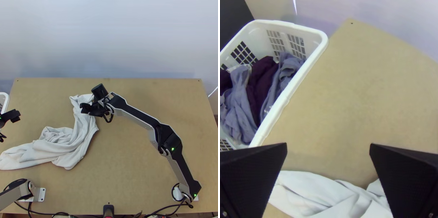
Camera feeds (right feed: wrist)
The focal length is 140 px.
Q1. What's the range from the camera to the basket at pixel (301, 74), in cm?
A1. 32.6 cm.

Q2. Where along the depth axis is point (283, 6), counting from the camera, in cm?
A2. 65.2 cm.

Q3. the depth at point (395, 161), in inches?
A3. 2.8 in.

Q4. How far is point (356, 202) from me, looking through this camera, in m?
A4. 0.191 m.

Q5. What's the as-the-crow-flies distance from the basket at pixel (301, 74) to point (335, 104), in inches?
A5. 4.3 in.

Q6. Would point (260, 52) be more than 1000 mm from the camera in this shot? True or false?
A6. False.

